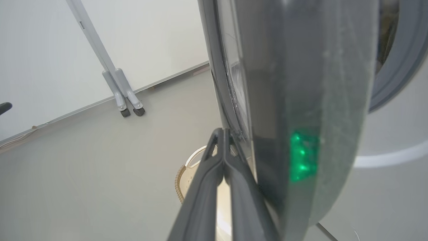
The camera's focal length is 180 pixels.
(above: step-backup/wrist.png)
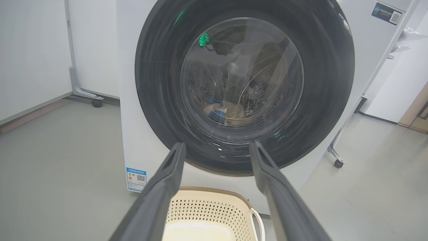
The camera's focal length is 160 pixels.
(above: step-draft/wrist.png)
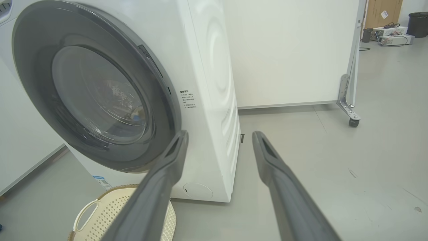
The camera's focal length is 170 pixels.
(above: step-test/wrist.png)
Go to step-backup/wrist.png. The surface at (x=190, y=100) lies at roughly 93 cm from the camera.
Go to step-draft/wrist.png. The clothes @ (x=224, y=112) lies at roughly 39 cm from the camera.
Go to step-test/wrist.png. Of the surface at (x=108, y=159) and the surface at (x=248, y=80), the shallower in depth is the surface at (x=108, y=159).
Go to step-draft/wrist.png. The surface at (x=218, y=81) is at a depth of 35 cm.
